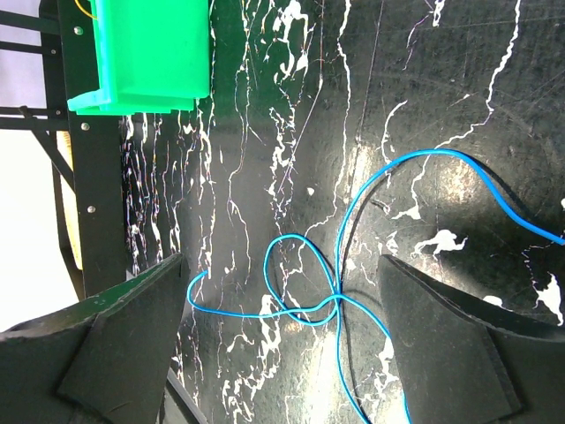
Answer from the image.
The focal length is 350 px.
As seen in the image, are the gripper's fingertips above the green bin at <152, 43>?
No.

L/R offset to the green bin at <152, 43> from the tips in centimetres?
8.9 cm left or so.

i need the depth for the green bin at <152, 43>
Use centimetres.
Looks like 23.3 cm.

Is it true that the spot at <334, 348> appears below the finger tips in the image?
Yes.

